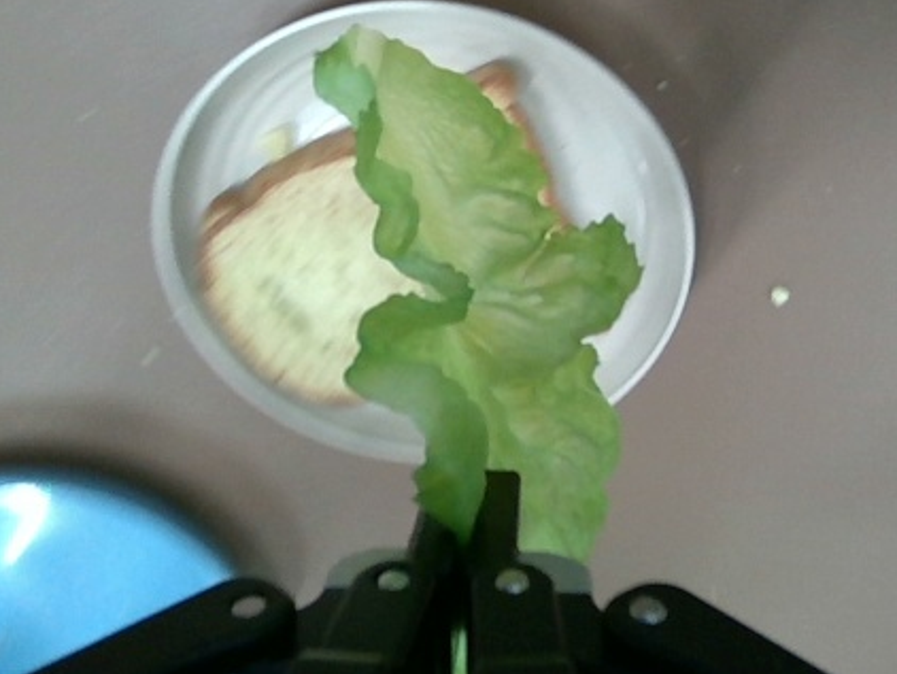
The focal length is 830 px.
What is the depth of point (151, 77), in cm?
30.4
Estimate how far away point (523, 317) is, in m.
0.17
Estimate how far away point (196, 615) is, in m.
0.11
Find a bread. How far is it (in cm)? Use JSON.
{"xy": [294, 271], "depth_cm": 31.8}
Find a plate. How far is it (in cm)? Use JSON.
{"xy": [604, 147], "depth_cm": 30.6}
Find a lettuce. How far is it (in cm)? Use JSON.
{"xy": [481, 356], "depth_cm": 16.5}
